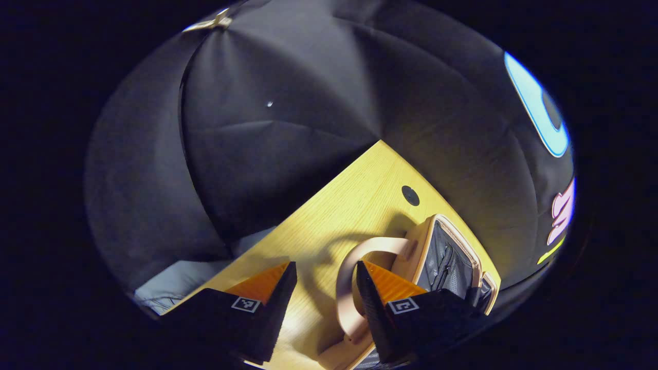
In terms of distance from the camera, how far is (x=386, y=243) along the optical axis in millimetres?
160

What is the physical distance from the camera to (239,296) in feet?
0.228

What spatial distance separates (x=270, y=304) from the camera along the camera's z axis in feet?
0.226

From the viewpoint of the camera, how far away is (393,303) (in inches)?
2.38

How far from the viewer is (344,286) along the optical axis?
0.407ft

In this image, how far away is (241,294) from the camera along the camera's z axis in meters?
0.073

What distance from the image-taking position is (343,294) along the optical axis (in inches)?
4.67

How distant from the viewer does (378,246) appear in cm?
15.6

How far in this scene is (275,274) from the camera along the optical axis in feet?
0.355
